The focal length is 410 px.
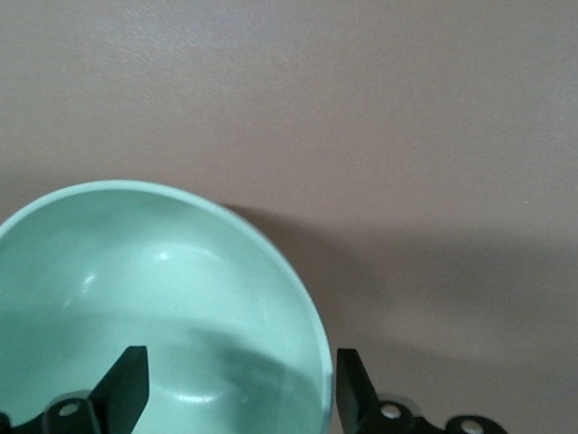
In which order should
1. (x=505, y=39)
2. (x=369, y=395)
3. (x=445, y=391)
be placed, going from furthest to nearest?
(x=445, y=391) → (x=505, y=39) → (x=369, y=395)

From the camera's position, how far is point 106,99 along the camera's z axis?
18.0 cm

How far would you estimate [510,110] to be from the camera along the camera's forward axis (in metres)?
0.167

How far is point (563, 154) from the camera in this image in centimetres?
16.8

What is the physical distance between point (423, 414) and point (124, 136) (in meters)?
0.186

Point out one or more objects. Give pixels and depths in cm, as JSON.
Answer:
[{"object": "green bowl", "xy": [143, 278], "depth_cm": 18.0}]

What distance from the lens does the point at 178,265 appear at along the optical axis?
17.9 centimetres

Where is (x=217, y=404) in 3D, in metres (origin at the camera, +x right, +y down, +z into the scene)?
(-0.031, 0.083, 0.179)

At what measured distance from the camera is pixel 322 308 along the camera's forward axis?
0.611 ft

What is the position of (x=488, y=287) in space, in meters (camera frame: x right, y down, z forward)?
(0.085, 0.030, 0.179)

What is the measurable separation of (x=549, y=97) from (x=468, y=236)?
6.3 centimetres

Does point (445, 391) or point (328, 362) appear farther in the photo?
point (445, 391)

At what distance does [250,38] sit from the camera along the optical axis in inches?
6.74

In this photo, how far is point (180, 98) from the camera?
0.177 meters

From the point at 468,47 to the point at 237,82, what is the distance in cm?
9.5

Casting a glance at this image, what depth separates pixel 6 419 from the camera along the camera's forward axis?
0.345 feet

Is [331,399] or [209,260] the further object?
[209,260]

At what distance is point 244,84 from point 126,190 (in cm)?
7.0
